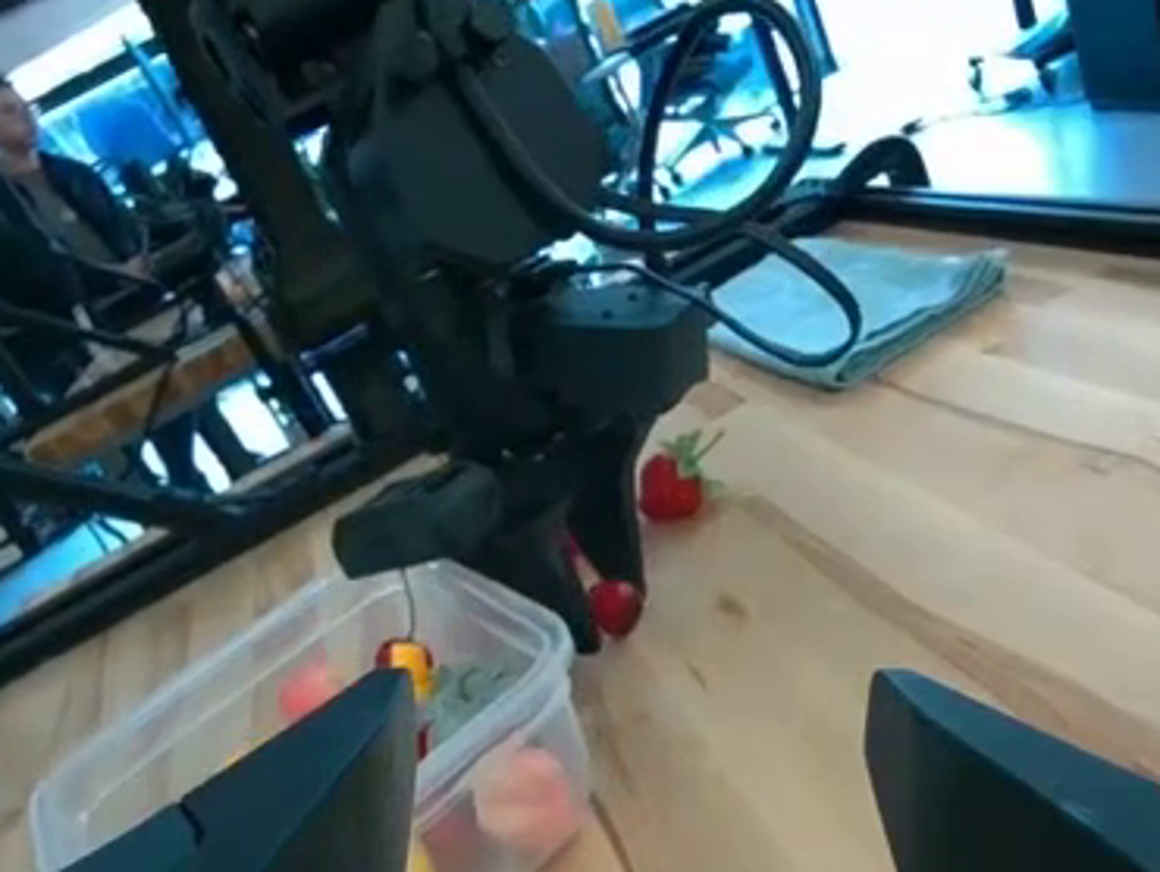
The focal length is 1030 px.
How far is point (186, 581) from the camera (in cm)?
72.3
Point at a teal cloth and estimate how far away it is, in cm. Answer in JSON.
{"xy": [923, 290], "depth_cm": 55.5}
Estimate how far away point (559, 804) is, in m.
0.320
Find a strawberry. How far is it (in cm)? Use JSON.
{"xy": [678, 484], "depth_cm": 47.2}
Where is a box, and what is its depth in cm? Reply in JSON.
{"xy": [496, 766], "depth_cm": 29.4}
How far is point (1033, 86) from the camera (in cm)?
367.7
